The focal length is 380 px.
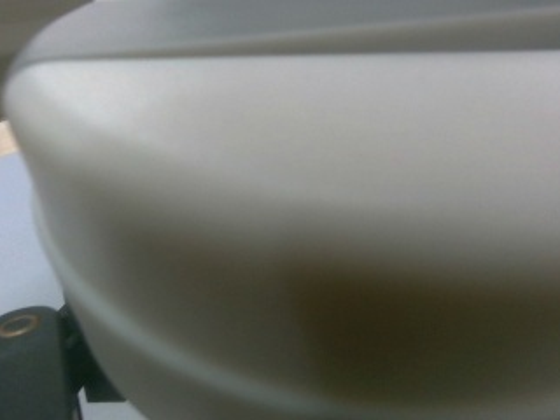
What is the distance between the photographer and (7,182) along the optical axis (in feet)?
0.70

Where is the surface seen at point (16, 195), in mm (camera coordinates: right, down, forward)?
(-141, -8, 204)

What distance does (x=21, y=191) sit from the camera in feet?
0.68

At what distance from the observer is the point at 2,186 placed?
0.691 ft

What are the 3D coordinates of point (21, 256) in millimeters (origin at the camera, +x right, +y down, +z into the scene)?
(-116, 21, 171)

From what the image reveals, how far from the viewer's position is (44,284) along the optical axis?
0.523 feet

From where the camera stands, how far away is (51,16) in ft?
3.69

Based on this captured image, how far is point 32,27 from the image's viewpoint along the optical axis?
110.7 cm

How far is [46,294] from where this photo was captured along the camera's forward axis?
0.15m

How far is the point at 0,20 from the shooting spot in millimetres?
1052

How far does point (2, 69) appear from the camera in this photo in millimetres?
1104
